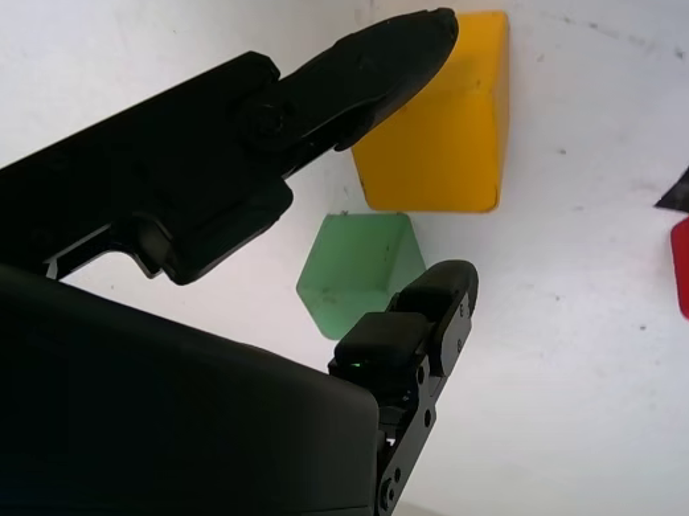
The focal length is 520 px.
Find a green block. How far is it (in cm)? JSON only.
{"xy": [365, 257], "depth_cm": 24.9}
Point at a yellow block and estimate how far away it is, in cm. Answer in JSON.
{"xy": [435, 156], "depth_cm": 16.7}
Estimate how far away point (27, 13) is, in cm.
23.7
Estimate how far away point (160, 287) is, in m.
0.41
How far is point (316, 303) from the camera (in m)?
0.26
